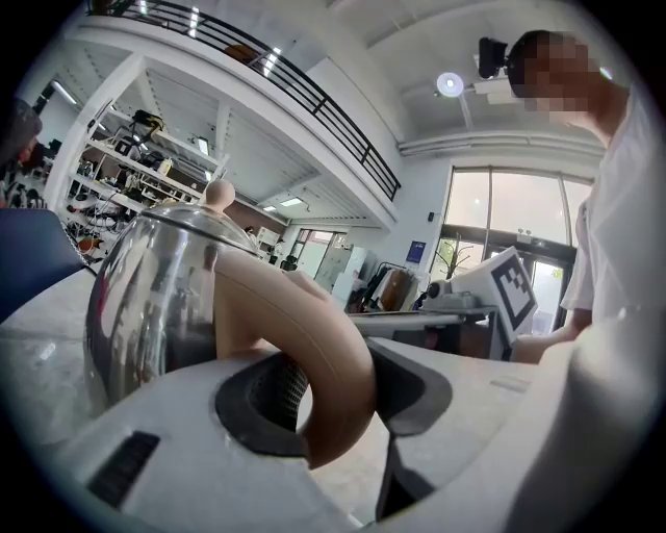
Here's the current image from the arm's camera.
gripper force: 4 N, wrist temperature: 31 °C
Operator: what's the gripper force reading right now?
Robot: 4 N
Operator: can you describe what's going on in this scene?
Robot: a gripper is up close to a shiny metal kettle with a tan curved handle, on a pale tabletop. a person in a white t-shirt is on the right, next to a white block with a black and white marker on it. behind them is a bright, high-ceilinged room with a railed upper level, cluttered shelves, a clothes rack and big glass doors.
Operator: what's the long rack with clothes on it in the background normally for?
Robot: it's for hanging up clothes so they stay tidy and easy to grab.
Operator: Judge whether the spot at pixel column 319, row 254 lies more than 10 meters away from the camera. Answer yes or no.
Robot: no
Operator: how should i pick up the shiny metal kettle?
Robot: grip it firmly by the curved tan handle and keep it level, since the metal body could be hot if it's been used.
